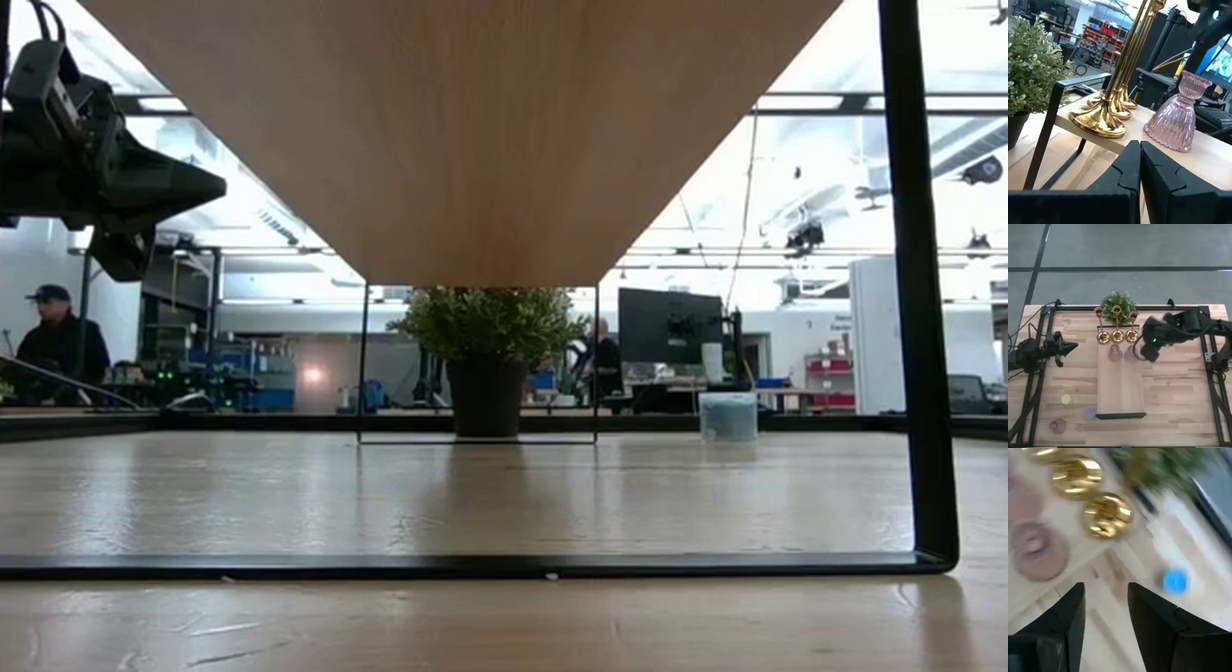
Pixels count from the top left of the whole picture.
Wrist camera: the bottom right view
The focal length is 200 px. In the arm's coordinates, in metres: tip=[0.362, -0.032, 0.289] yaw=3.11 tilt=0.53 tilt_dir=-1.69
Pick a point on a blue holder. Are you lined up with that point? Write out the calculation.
Blue holder: at (1175, 581)
Going straight down, the gripper lands at: (1093, 593)
Offset right in the picture ≈ 0.168 m
Offset up in the picture ≈ 0.024 m
Picture right, in the arm's axes = (cos(yaw), sin(yaw)) = (cos(3.11), sin(3.11)) = (-1.000, 0.032)
Picture up, in the arm's axes = (-sin(yaw), cos(yaw)) = (-0.032, -1.000)
Move = offset right * picture right + offset up * picture up = 0.168 * (-1.000, 0.032) + 0.024 * (-0.032, -1.000) = (-0.169, -0.019) m
Goal = tip + move = (0.362, -0.032) + (-0.169, -0.019) = (0.193, -0.051) m
Length of the move = sqrt((-0.169)^2 + (-0.019)^2) = 0.170 m
Lined up (within 0.02 m)? 0.170 >= 0.02, so no
